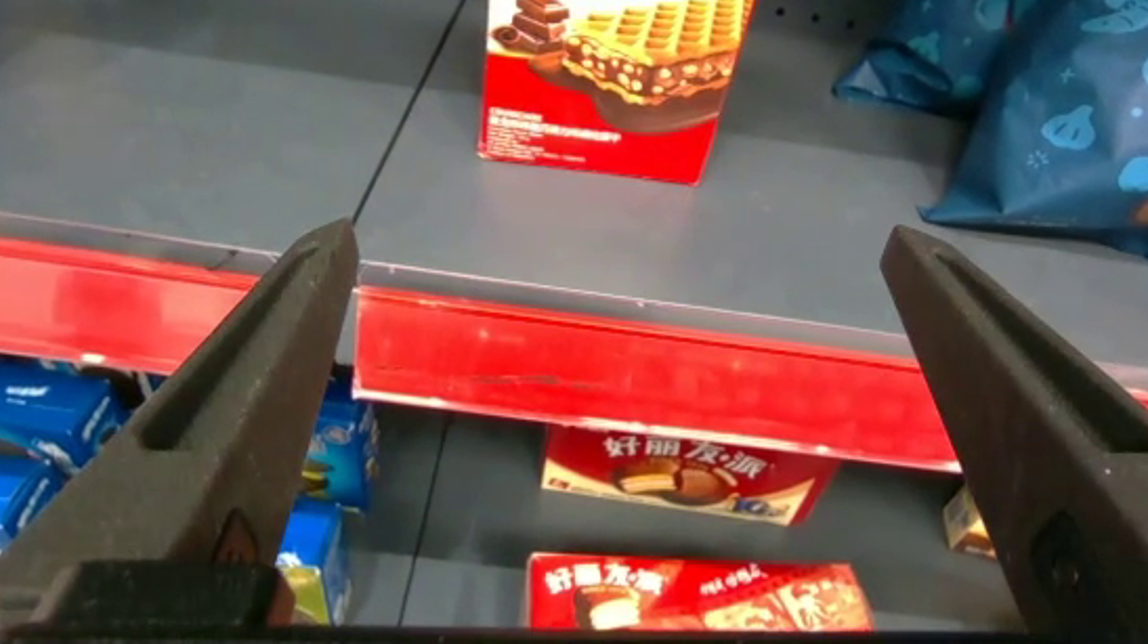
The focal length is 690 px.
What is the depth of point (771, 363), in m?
0.256
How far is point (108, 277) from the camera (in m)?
0.233
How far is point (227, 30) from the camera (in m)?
0.370
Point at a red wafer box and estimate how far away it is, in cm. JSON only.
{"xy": [594, 592], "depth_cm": 49.5}
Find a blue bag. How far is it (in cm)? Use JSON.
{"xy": [1109, 152], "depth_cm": 29.3}
